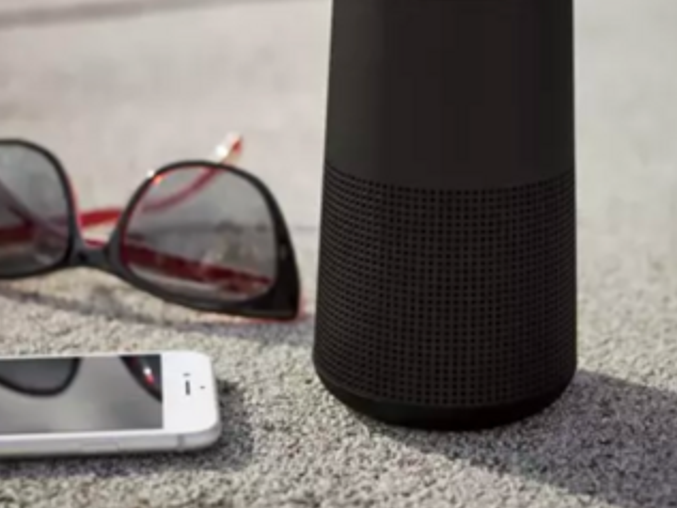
> Does the dark sunglass lens located at (203, 235) fall at a range of less than 40 inches from the camera? True or false?
True.
> As seen in the photo, which lies farther from the camera: the portable bluetooth speaker located at (451, 165) or the sunglasses located at (146, 244)?
The sunglasses.
> depth from camera for the surface at (509, 203)
Round it.
27 inches.
> camera to the surface at (39, 436) distance pls
Round it.
27 inches.
> What's the camera depth reading for the surface at (622, 359)? Round it.
30 inches.
> Depth reading at the surface at (75, 415)? Round it.
27 inches.
